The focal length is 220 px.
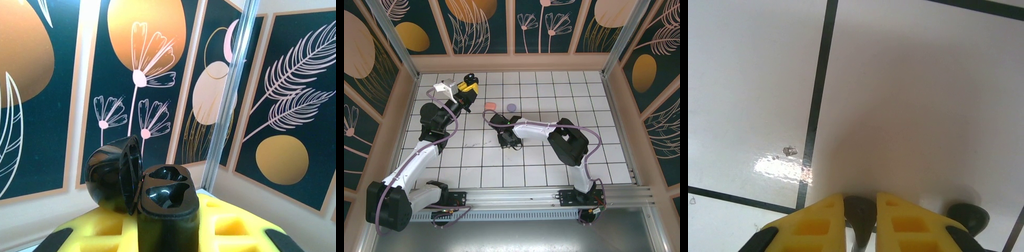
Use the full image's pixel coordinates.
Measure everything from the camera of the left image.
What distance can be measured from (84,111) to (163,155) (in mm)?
329

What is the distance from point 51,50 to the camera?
17.04 inches

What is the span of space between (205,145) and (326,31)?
0.558 metres

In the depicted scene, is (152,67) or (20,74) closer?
(20,74)

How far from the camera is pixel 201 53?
0.734m

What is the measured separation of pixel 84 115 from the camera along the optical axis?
518 millimetres

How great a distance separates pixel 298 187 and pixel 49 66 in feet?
2.673

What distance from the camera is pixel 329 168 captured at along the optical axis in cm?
66.4

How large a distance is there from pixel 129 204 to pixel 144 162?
25.04 inches

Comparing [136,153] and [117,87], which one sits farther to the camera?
[117,87]

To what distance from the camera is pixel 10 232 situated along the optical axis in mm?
475

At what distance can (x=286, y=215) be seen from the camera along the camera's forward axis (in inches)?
29.50

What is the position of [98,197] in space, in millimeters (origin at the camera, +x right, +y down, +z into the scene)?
(-23, 23, 70)

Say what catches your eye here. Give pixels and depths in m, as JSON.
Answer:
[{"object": "black case", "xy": [166, 197], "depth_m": 0.080}]

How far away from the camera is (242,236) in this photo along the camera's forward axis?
0.201 feet

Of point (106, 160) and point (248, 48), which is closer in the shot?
point (106, 160)

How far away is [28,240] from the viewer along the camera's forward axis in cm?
49.8

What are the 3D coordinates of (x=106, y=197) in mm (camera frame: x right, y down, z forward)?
(-20, 23, 69)
